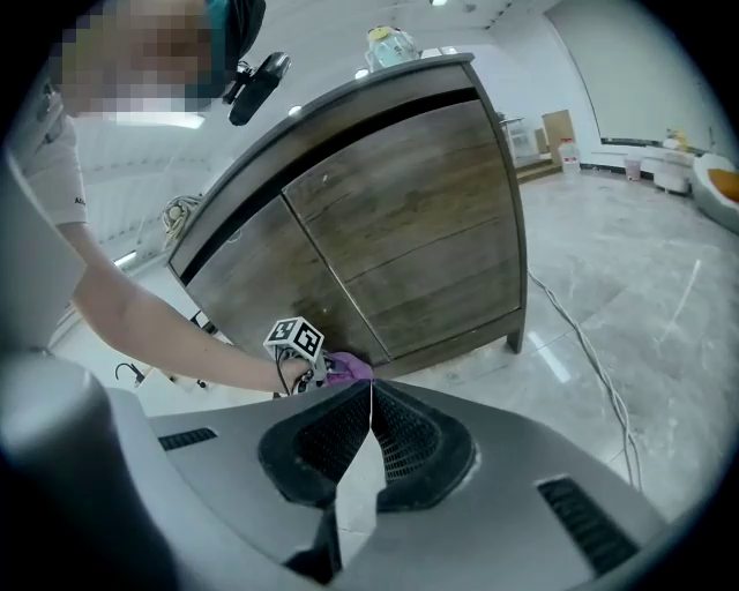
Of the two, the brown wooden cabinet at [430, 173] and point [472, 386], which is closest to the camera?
The closer one is the brown wooden cabinet at [430, 173].

